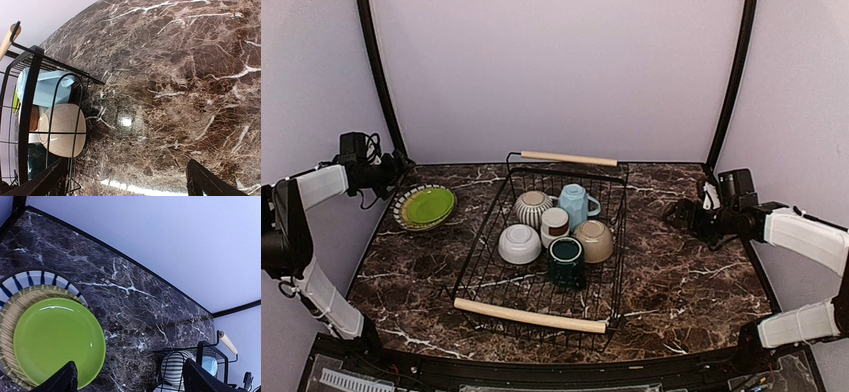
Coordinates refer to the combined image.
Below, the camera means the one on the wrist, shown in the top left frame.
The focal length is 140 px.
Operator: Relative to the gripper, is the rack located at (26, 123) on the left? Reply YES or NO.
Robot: YES
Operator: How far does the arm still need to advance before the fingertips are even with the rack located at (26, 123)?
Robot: 5.0 cm
